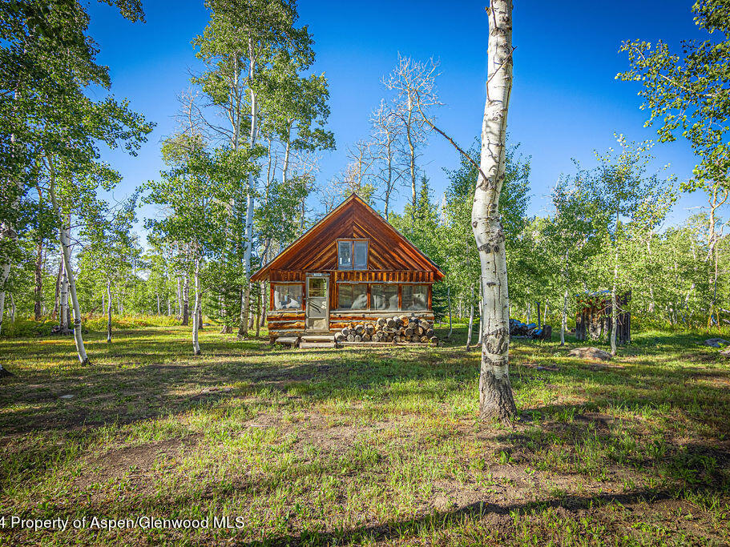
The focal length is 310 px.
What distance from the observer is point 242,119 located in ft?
70.8

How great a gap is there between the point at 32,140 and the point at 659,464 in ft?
55.2

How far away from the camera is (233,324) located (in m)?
19.3

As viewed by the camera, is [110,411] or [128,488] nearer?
[128,488]

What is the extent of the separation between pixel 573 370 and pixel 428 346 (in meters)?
6.81

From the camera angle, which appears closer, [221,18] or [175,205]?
[175,205]

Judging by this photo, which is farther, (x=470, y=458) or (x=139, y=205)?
(x=139, y=205)

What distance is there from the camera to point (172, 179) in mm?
12554

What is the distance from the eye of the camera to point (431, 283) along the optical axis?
18170 millimetres

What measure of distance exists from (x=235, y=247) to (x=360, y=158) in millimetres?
18753

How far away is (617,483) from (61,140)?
644 inches

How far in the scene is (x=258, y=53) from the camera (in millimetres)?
19582

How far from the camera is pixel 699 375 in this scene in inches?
370

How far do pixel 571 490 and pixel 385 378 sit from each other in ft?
18.5

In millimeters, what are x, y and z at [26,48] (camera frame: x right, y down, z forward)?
(-10669, -7093, 9670)

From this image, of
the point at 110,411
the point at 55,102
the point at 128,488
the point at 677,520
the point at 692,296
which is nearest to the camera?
the point at 677,520

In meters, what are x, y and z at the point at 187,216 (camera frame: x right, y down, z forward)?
(-7.32, -2.35, 12.64)

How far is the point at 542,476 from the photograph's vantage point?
3.93m

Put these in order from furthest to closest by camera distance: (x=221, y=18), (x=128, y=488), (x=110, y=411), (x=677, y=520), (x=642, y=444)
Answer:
(x=221, y=18) > (x=110, y=411) > (x=642, y=444) > (x=128, y=488) > (x=677, y=520)

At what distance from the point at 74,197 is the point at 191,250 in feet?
13.3

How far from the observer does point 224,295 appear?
59.7ft

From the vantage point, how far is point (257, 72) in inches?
765

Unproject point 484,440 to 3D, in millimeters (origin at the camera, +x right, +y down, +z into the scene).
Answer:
(1903, 2656, 4912)
